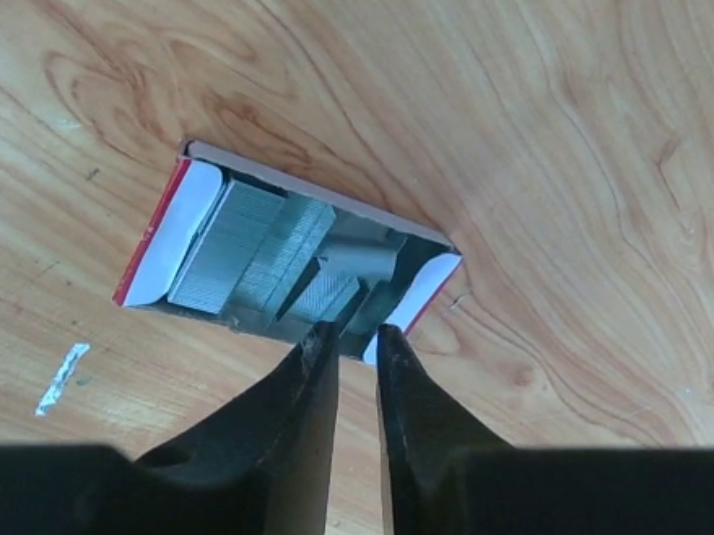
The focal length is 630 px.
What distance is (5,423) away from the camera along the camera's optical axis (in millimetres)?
161

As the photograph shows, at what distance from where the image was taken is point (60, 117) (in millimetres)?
120

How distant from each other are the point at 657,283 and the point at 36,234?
0.575 feet

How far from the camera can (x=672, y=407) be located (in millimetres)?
246

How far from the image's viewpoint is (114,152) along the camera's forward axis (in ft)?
0.417

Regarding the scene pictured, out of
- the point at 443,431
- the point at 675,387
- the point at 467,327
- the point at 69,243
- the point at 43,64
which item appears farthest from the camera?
the point at 675,387

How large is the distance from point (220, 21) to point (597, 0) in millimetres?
81

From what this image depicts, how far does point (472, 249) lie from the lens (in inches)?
6.62

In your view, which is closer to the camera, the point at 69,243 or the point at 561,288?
the point at 69,243

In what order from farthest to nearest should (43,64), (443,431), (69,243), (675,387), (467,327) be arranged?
1. (675,387)
2. (467,327)
3. (69,243)
4. (43,64)
5. (443,431)

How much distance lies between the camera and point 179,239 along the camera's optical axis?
0.133 metres

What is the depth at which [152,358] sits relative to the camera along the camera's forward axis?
0.528 feet

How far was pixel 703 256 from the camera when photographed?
0.195m

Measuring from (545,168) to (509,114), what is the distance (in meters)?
0.020

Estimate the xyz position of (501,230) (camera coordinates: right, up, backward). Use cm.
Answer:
(3.8, 1.0, -16.6)

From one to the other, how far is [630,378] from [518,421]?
0.147ft

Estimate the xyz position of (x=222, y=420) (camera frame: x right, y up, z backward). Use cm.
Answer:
(-1.9, -2.1, -8.9)

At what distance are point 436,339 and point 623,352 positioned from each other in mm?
75

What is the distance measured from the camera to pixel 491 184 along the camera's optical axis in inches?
6.16

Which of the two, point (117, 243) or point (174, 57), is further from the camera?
point (117, 243)

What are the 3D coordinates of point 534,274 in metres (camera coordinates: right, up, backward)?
(0.051, -0.002, -0.180)

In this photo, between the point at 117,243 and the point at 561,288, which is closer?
the point at 117,243

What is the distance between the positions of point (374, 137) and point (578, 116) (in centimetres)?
5.2
